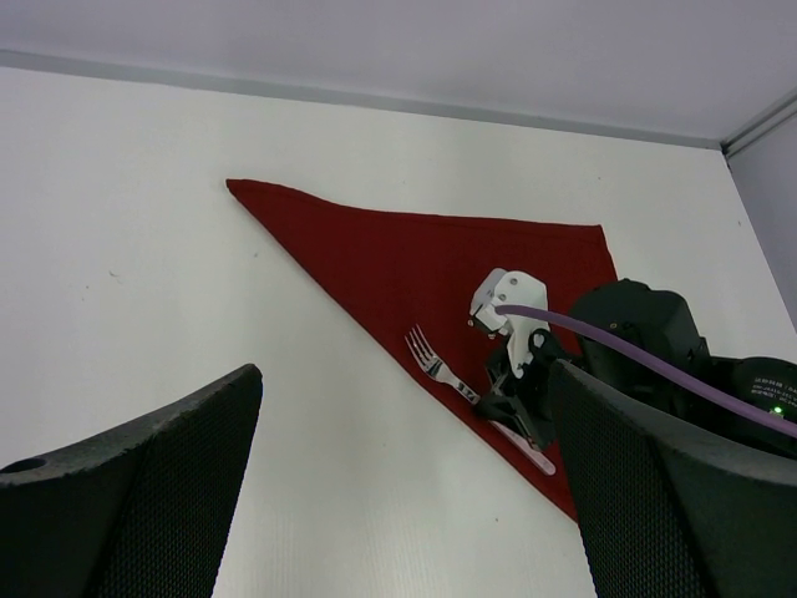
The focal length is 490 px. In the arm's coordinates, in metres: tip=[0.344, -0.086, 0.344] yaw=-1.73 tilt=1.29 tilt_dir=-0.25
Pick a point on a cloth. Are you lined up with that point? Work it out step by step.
Cloth: at (400, 270)
Where the gripper would land, going straight down: (289, 459)
Error right in the picture ~ 0.102 m
Error up in the picture ~ 0.204 m
Picture right, in the arm's axes = (cos(yaw), sin(yaw)) = (cos(-1.73), sin(-1.73)) = (-0.159, -0.987)
Picture up, in the arm's axes = (-sin(yaw), cos(yaw)) = (0.987, -0.159)
Move = error right * picture right + error up * picture up = 0.102 * (-0.159, -0.987) + 0.204 * (0.987, -0.159) = (0.185, -0.133) m
Goal = tip + move = (0.344, -0.086) + (0.185, -0.133) = (0.529, -0.219) m
Length of the move = sqrt(0.185**2 + (-0.133)**2) = 0.228 m
Lined up (within 0.02 m)? 0.228 >= 0.02, so no
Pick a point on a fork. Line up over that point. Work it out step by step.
Fork: at (430, 361)
Where the gripper would land, going straight down: (289, 459)
Error right in the picture ~ 0.137 m
Error up in the picture ~ 0.102 m
Picture right, in the arm's axes = (cos(yaw), sin(yaw)) = (cos(-1.73), sin(-1.73)) = (-0.159, -0.987)
Picture up, in the arm's axes = (-sin(yaw), cos(yaw)) = (0.987, -0.159)
Move = error right * picture right + error up * picture up = 0.137 * (-0.159, -0.987) + 0.102 * (0.987, -0.159) = (0.079, -0.151) m
Goal = tip + move = (0.344, -0.086) + (0.079, -0.151) = (0.423, -0.237) m
Length of the move = sqrt(0.079**2 + (-0.151)**2) = 0.170 m
Already lined up (within 0.02 m)? 0.170 >= 0.02, so no
